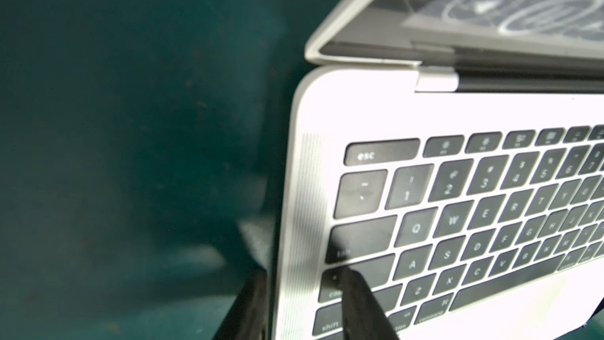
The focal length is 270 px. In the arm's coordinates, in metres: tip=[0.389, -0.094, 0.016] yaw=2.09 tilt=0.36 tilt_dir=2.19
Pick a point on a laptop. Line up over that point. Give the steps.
Laptop: at (488, 158)
Spot straight below the gripper: (306, 286)
Error right in the image ~ 0.069 m
Error up in the image ~ 0.038 m
Image right, in the arm's axes = (cos(yaw), sin(yaw)) = (cos(2.09), sin(2.09)) = (-0.496, 0.868)
Image up, in the arm's axes = (-sin(yaw), cos(yaw)) = (-0.868, -0.496)
Move = error right * image right + error up * image up = 0.069 * (-0.496, 0.868) + 0.038 * (-0.868, -0.496) = (-0.067, 0.041) m
New position = tip + move = (0.389, -0.094) + (-0.067, 0.041) = (0.322, -0.053) m
Distance to move = sqrt((-0.067)**2 + 0.041**2) = 0.079 m
Lined up already (within 0.02 m)? 0.079 >= 0.02, so no
